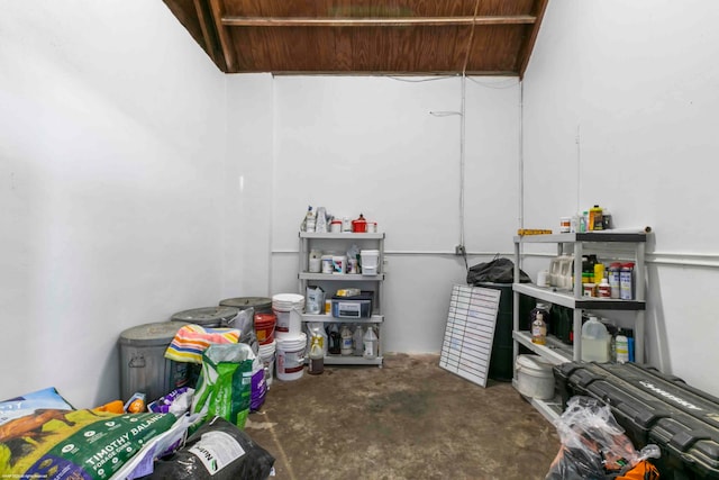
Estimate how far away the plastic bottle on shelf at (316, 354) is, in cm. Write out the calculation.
Opposite edges: (316, 334), (316, 374)
Actual size ~ 35.6 cm
Size in the image = 374 - 334 = 40 px
Focal length ~ 310 px
Depth = focal length * actual size / size in the image = 310 * 35.6 / 40 = 275.9 cm
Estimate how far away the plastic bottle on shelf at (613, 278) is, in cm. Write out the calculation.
Opposite edges: (613, 261), (613, 298)
Actual size ~ 21.4 cm
Size in the image = 298 - 261 = 37 px
Depth = focal length * actual size / size in the image = 310 * 21.4 / 37 = 179.3 cm
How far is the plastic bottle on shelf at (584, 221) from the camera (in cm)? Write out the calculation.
Opposite edges: (583, 211), (583, 232)
Actual size ~ 14.9 cm
Size in the image = 232 - 211 = 21 px
Depth = focal length * actual size / size in the image = 310 * 14.9 / 21 = 220.0 cm
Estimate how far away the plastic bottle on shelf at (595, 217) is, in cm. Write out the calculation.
Opposite edges: (595, 204), (595, 230)
Actual size ~ 16.8 cm
Size in the image = 230 - 204 = 26 px
Depth = focal length * actual size / size in the image = 310 * 16.8 / 26 = 200.3 cm
